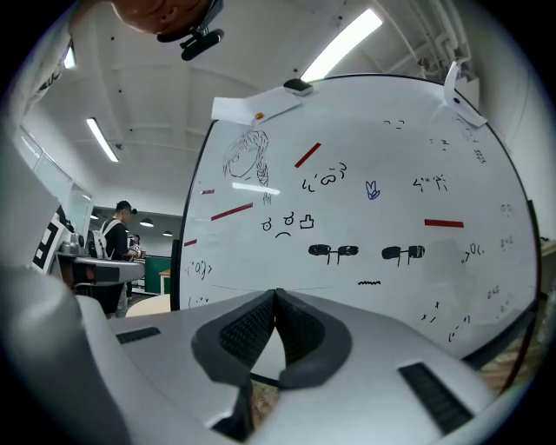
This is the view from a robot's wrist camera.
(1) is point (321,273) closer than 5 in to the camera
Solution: no
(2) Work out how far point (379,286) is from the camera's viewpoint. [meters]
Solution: 0.161 m
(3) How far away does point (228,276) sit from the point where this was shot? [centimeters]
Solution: 26.1 cm
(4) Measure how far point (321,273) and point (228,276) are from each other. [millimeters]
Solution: 192 mm
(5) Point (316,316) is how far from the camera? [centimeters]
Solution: 5.2 cm
